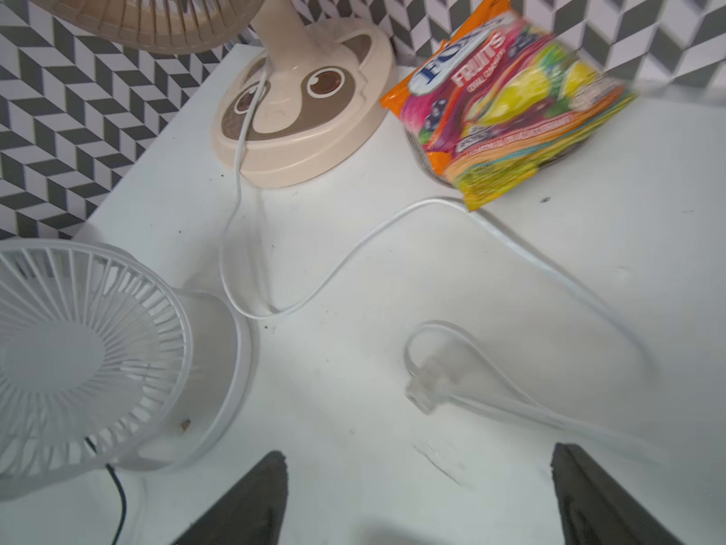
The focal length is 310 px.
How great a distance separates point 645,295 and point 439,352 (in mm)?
128

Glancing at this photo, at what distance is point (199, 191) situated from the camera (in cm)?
36.7

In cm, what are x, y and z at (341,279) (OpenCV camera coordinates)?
(-1.6, 0.6, 25.1)

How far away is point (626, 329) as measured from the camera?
6.63 inches

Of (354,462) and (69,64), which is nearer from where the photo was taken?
(354,462)

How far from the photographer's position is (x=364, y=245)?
0.842 ft

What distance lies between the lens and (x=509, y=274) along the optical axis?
0.205 metres

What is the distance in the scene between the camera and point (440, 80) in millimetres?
249

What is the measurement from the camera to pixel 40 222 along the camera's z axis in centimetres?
44.2

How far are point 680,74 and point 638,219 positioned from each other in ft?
0.393

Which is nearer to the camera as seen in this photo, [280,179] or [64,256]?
[64,256]

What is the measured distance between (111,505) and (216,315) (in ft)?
0.482

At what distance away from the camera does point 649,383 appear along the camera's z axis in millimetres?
155

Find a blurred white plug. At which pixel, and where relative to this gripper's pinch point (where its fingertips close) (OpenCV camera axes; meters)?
(426, 382), offset (0.030, 0.014, 0.104)

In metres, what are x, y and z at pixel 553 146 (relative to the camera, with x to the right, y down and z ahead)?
(0.132, -0.081, 0.202)

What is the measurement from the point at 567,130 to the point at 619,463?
0.190 metres

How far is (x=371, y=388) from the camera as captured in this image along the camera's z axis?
0.208m

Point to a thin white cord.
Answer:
(342, 264)

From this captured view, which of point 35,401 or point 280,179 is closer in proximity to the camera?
point 35,401

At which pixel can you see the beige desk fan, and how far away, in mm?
(299,109), 316 mm
